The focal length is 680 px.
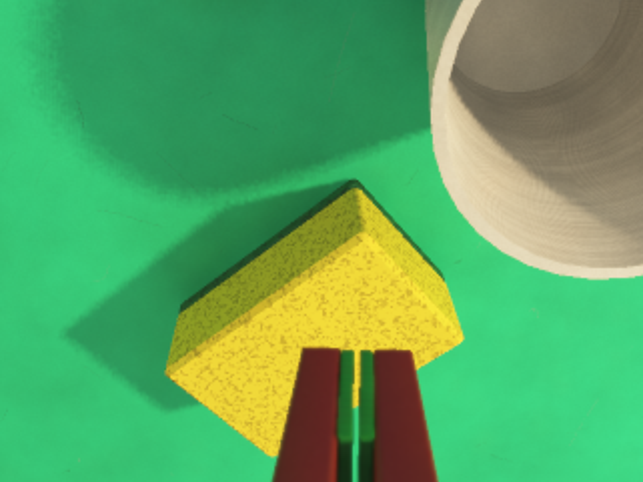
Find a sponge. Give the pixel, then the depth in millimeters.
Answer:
[315, 301], 222 millimeters

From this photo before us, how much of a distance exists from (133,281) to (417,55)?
0.447 ft

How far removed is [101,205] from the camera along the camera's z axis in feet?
0.804

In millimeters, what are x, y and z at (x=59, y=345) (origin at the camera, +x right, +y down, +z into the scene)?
(-107, 42, 279)

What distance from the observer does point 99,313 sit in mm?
271

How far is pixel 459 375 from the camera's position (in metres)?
0.295

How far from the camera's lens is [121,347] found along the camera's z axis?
0.920 feet

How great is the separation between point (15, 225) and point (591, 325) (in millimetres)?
230

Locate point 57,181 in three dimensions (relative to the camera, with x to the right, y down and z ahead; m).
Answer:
(-0.094, -0.021, 0.239)

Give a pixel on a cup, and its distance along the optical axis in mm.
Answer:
[633,61], 202 mm

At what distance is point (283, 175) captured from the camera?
0.241m

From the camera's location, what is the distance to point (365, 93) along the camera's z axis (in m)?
0.226

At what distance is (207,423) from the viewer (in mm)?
305

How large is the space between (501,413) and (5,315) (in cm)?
21.4

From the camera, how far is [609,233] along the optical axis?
169mm
